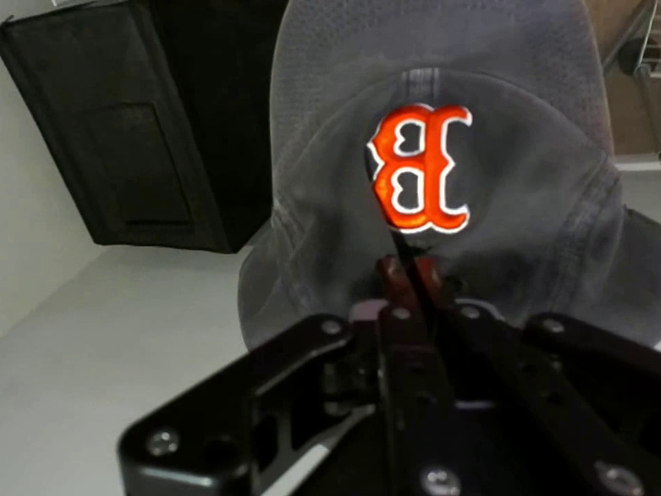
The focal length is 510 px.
* **depth at the surface at column 416, row 222:** 17.2 centimetres
* **depth at the surface at column 47, row 257:** 144.6 centimetres
* **depth at the surface at column 167, row 132:** 113.3 centimetres
* **depth at the surface at column 12, row 27:** 114.5 centimetres
* **depth at the surface at column 423, row 239:** 17.2 centimetres
